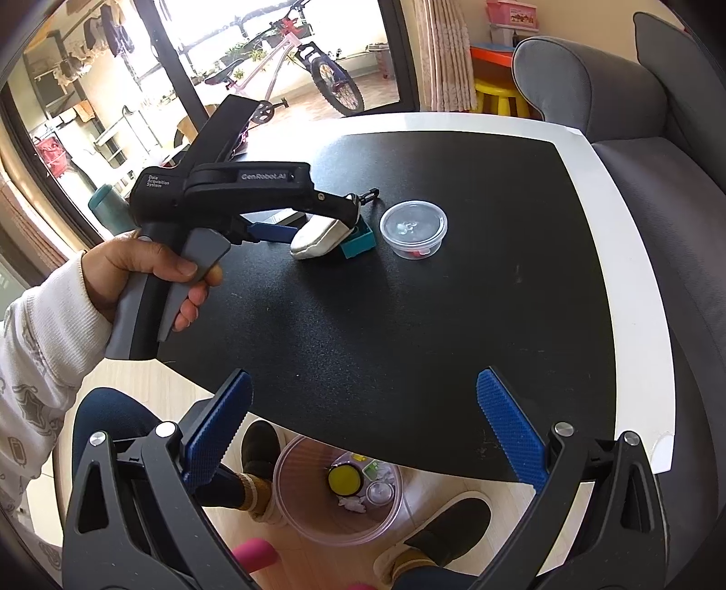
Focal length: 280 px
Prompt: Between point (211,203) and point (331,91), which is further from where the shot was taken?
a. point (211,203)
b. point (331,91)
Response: b

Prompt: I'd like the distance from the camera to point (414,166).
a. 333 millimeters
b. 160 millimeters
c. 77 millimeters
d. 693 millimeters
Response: a

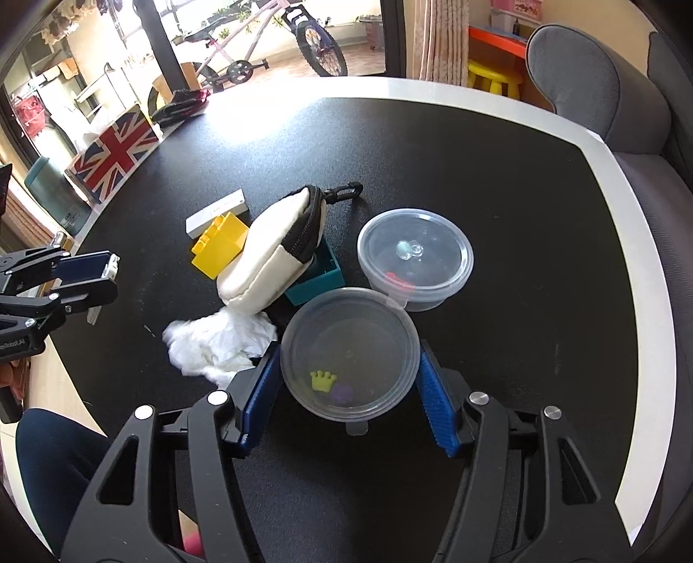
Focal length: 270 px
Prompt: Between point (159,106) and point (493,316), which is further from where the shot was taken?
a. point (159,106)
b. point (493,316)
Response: a

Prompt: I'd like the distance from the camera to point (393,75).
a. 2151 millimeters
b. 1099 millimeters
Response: b

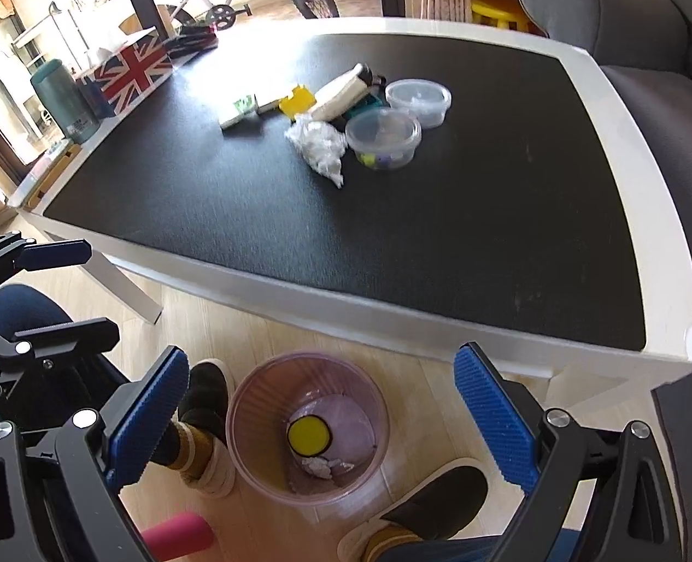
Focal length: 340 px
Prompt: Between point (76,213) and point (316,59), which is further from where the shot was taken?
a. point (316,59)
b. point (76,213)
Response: a

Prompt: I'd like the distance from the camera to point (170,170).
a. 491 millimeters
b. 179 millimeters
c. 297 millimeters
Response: c

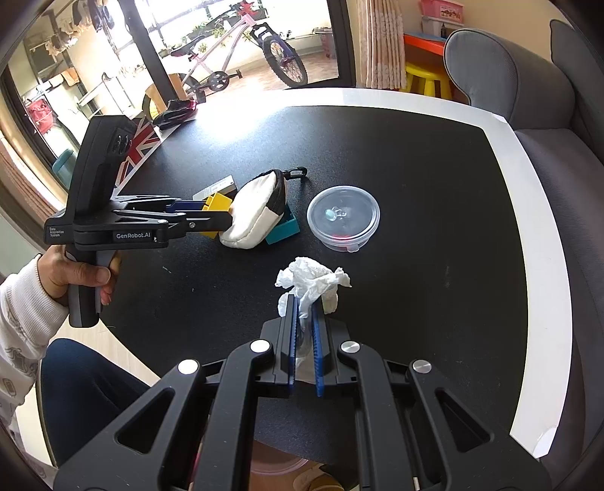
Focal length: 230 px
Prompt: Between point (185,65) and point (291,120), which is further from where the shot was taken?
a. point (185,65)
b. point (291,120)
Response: a

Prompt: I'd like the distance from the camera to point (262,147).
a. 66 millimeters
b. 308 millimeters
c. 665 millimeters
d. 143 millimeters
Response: b

